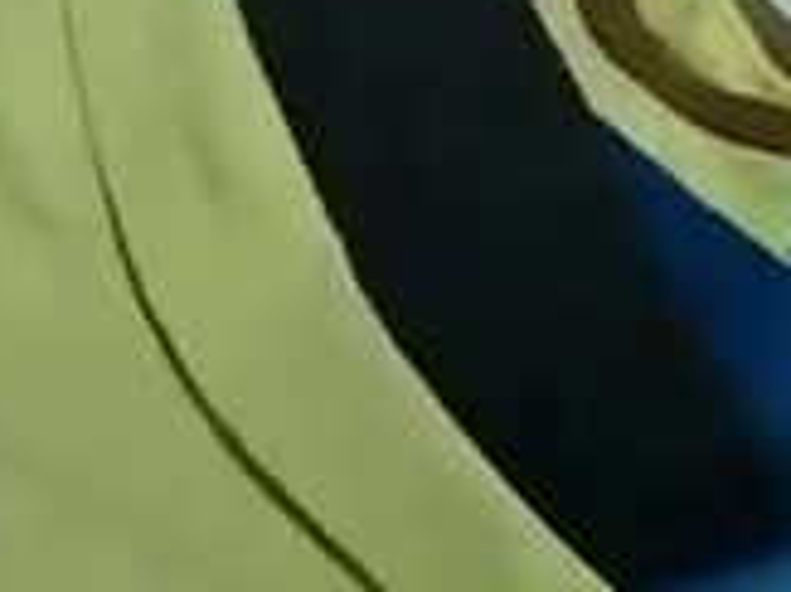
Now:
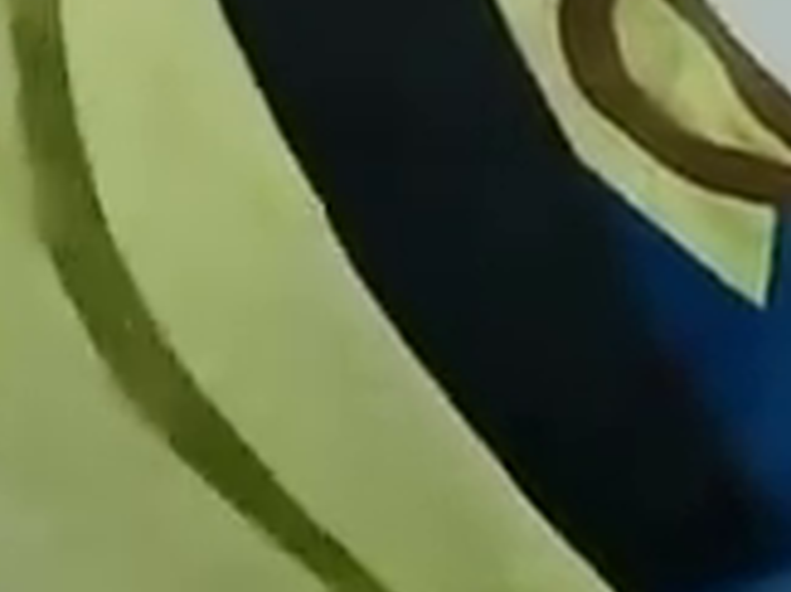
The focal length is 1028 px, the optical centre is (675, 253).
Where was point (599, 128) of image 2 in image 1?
[614, 80]
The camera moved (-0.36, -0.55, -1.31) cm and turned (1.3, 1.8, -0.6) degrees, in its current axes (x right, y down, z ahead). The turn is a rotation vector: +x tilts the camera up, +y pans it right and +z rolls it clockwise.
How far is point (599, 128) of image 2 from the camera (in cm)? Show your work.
In image 1: (614, 80)
Lens distortion: small
Without the rotation = (614, 80) rotated by (-1.3, -1.8, 0.6) degrees = (583, 103)
Disparity in y = 103 − 128 = -25 px
Pixels from centre = 103 − 253 = -150 px
Depth = (focal length × move down − pixels from centre × move ahead) ÷ disparity = (1028 × (-0.55) − (-150) × (-1.31)) ÷ (-25) = (-565.4 − 196.5) ÷ (-25) = -761.9 ÷ (-25) = 30.5 cm
